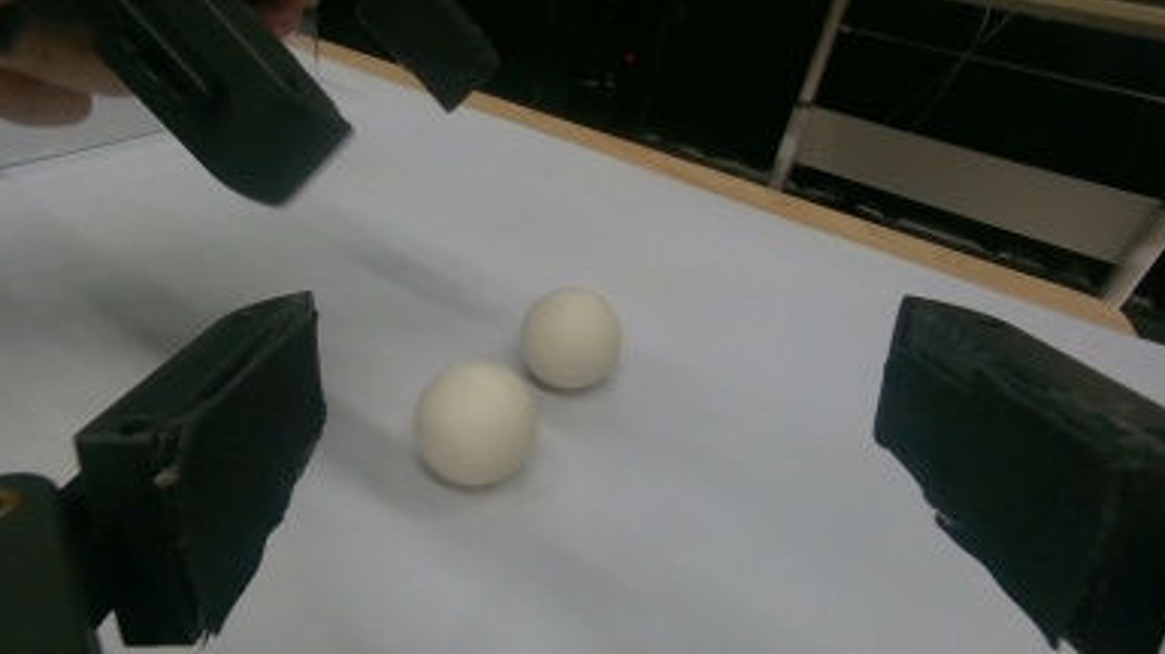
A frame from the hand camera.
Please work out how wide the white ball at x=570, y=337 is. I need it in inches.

about 1.5 in

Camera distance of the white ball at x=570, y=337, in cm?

about 24.4 cm

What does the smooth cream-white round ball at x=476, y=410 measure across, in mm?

about 37 mm

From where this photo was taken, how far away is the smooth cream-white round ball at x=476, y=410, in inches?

about 7.9 in

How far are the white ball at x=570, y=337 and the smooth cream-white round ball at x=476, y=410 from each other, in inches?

about 2.3 in

